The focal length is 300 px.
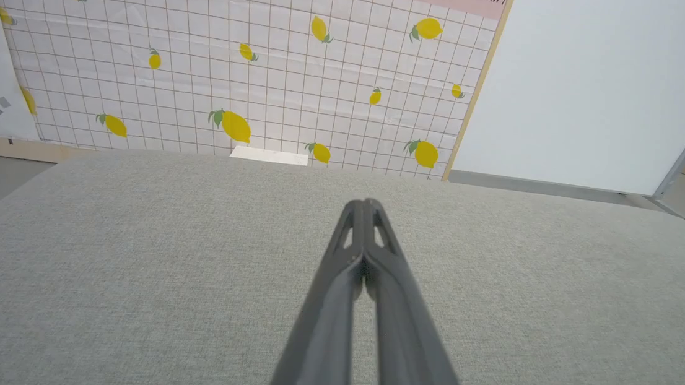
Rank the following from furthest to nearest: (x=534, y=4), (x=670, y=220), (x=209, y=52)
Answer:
(x=534, y=4) > (x=209, y=52) > (x=670, y=220)

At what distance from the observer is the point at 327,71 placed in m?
0.83

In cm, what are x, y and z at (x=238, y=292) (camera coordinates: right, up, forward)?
(-8.0, -7.7, 23.5)

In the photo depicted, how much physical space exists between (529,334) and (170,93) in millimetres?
948

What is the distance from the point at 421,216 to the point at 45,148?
1153mm

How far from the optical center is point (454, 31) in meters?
0.79

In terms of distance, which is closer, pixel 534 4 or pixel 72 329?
pixel 72 329

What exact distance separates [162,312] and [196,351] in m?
0.04

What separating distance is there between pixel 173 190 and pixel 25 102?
0.89 metres

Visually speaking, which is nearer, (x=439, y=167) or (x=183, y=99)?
(x=183, y=99)

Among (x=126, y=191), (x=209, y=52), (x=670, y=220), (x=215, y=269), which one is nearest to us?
(x=215, y=269)

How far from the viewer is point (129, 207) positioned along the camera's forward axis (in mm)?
305

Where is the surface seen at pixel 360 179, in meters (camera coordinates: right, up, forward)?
(0.025, 0.019, 0.428)

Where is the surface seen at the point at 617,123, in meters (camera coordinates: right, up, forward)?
(1.079, 0.272, 1.126)

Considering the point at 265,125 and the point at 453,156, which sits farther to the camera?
the point at 453,156

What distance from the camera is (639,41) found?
3.150ft

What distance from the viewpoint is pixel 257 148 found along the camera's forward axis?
93.7 centimetres

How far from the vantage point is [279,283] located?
248 mm

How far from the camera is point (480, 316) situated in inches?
9.79

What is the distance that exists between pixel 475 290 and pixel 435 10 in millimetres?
750

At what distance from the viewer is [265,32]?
2.513 ft

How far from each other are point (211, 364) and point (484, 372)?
0.18 meters

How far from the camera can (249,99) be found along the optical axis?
0.85 meters
